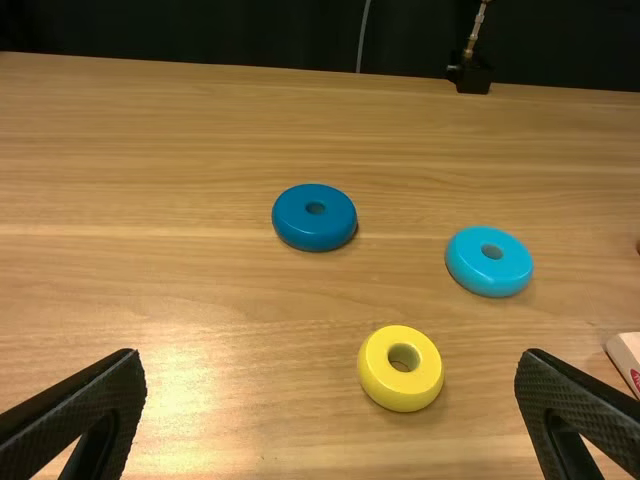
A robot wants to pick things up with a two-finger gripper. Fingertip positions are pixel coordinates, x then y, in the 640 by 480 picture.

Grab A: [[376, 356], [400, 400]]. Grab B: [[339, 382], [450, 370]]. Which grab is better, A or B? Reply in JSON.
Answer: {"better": "B", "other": "too_narrow"}

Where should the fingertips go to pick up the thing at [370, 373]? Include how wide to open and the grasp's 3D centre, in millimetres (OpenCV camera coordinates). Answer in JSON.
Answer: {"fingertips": [[342, 346], [456, 404]], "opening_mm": 70, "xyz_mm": [42, 78, 224]}

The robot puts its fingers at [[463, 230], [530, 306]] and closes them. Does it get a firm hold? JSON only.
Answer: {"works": true}

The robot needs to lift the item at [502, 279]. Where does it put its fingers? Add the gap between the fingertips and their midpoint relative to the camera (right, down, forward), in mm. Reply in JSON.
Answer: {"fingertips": [[434, 242], [540, 294]], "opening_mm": 83, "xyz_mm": [122, 22, 295]}

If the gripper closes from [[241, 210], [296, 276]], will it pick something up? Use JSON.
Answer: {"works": false, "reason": "misses"}

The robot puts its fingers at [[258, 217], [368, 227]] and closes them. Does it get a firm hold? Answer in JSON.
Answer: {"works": true}

